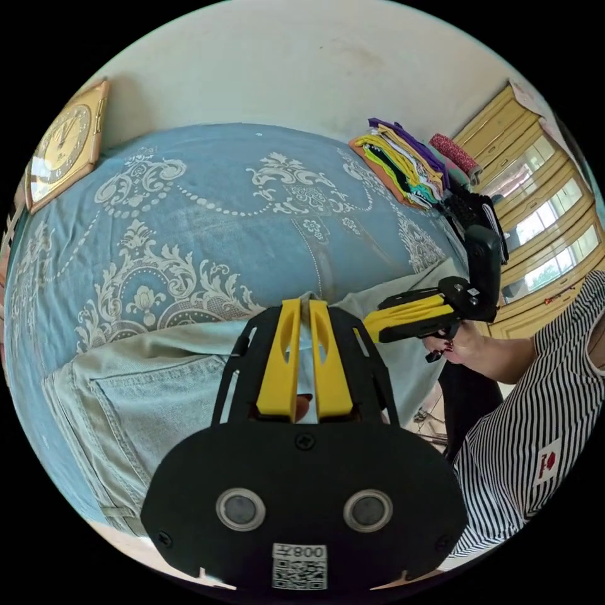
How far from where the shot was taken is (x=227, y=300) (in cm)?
26.8

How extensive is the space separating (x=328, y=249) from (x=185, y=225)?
304mm

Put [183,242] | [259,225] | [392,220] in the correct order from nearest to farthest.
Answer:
[183,242]
[259,225]
[392,220]

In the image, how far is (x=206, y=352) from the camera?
215 mm

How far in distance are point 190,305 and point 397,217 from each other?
2.446 ft

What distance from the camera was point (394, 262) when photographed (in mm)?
467

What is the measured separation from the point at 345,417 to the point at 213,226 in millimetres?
365

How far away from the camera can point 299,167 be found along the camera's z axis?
467 mm

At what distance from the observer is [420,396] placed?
320mm

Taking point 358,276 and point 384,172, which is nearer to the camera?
point 358,276

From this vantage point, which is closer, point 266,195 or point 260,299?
point 260,299

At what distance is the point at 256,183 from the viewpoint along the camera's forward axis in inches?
14.78

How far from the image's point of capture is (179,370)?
0.183 meters

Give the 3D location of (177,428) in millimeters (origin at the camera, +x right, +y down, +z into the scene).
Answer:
(-163, 154, 160)

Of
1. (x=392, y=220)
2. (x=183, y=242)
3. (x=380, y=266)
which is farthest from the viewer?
(x=392, y=220)

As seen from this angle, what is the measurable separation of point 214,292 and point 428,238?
88.0cm

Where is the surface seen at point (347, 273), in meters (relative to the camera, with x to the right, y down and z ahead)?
(0.094, -0.075, 0.378)

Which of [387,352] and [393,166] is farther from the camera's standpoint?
[393,166]

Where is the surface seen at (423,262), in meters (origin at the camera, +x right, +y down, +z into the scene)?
(0.438, -0.168, 0.554)

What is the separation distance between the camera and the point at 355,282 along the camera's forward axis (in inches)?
14.83

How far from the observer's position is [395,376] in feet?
1.019

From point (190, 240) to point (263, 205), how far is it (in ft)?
0.595

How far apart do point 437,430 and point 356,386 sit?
1.787 meters
